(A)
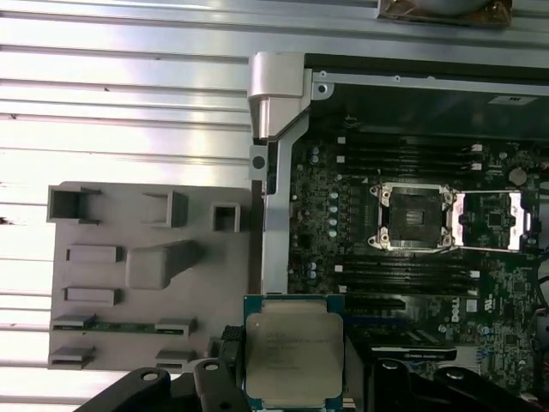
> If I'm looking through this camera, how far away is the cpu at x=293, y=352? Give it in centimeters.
14.4
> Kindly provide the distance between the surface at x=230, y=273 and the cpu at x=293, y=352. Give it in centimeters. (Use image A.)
24.5
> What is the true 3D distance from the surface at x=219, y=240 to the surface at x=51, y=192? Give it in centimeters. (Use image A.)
17.7
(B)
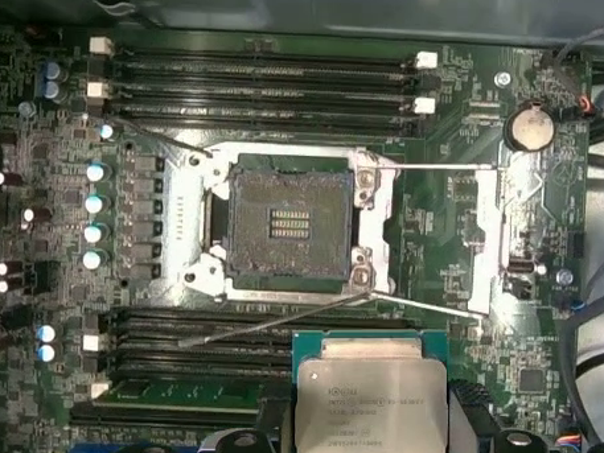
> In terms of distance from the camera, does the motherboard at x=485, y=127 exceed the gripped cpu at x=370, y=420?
yes
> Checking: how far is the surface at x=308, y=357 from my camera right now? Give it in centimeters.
14.7
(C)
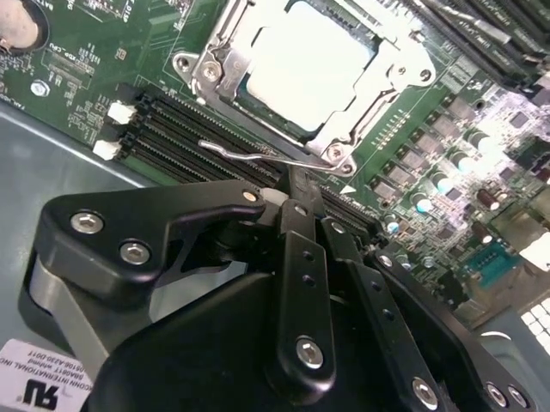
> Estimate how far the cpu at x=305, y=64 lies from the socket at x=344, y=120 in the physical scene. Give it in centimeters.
3.2
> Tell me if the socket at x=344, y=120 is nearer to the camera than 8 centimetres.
no
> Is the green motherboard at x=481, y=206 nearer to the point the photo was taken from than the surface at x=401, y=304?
no
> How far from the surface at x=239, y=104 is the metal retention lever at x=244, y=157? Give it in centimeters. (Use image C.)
2.7
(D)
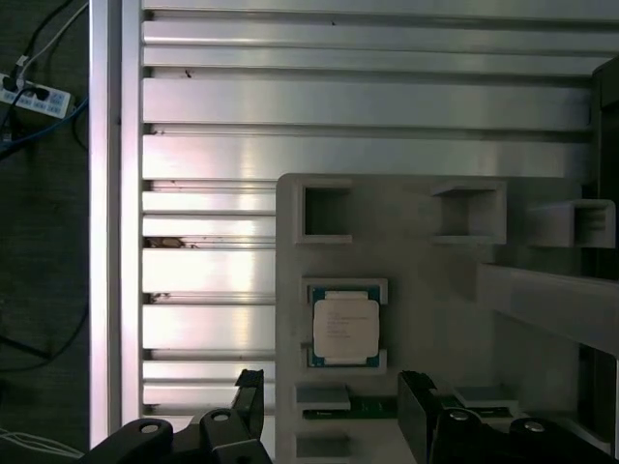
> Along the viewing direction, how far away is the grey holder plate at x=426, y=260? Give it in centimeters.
26.7
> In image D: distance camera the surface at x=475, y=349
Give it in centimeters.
26.9
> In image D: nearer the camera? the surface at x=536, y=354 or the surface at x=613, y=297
surface at x=613, y=297
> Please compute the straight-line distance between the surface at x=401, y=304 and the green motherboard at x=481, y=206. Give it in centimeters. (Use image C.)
12.1
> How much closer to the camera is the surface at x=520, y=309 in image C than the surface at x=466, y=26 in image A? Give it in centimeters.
22.5
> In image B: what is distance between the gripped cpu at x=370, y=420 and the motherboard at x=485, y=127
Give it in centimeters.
15.9
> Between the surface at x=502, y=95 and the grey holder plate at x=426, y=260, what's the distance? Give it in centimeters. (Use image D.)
13.1
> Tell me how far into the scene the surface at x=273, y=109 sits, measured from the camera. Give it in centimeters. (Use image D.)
26.8
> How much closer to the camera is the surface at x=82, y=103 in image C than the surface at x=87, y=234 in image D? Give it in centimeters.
91.5
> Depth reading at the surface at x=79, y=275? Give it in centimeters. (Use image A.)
37.4
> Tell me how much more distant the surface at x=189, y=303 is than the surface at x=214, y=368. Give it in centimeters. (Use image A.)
27.2
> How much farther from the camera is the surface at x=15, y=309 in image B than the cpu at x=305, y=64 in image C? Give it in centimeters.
11.0
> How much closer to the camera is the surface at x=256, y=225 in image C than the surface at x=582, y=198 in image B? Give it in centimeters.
13.7
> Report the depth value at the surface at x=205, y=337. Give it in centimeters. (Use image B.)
26.0
